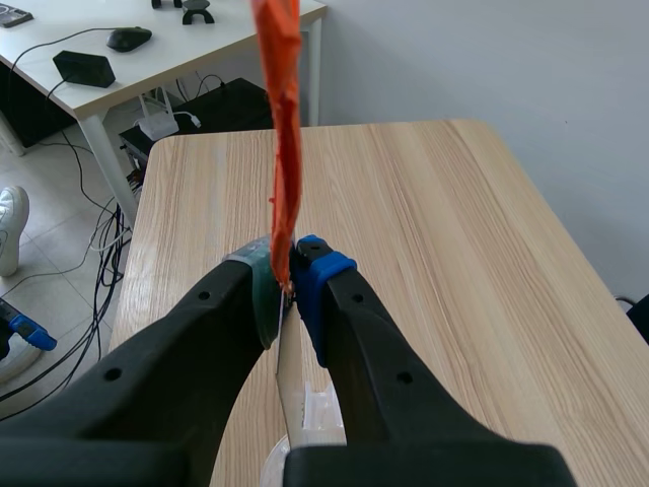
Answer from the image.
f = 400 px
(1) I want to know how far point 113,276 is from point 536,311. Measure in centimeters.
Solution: Roughly 129.6cm.
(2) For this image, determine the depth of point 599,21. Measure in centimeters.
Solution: Point 599,21 sits about 73.4cm away.
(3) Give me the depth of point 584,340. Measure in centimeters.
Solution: Close to 45.0cm.
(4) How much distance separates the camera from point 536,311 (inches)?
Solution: The camera is 18.6in from point 536,311.
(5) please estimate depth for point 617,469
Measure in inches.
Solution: Roughly 14.4in.
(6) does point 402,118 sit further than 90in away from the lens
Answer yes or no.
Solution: No.
